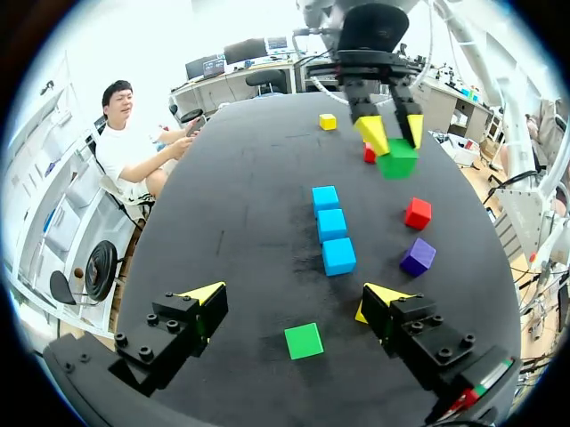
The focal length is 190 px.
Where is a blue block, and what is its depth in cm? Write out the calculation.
Position in the image: (339, 258)
Opposite edges: (323, 259), (354, 254)
Apparent size = sqrt((354 - 323)**2 + (259 - 254)**2) = 31 px
Physical size ~ 3.3 cm
Distance = focal length * physical size / apparent size = 190 * 3.3 / 31 = 20.2 cm
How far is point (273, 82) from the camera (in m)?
1.376
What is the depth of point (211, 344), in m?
0.162
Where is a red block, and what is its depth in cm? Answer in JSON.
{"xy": [419, 213], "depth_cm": 20.9}
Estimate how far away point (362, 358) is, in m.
0.144
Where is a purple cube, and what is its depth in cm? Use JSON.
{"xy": [419, 258], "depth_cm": 17.3}
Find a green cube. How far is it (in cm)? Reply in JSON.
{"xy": [304, 340], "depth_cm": 14.2}
